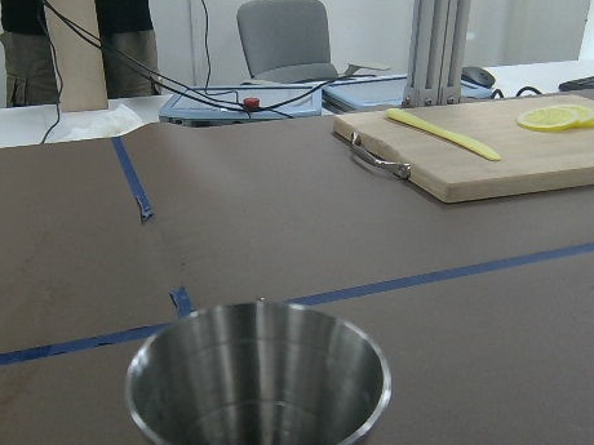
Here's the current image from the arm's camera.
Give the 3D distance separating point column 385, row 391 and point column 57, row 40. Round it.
about 121 cm
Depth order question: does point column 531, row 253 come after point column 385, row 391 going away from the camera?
yes
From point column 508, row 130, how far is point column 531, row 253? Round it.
about 25 cm
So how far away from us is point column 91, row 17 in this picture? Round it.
about 117 cm
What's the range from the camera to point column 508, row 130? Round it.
about 63 cm
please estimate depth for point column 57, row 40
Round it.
about 115 cm
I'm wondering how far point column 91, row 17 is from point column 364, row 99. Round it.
about 55 cm
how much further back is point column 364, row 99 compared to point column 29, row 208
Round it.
about 67 cm
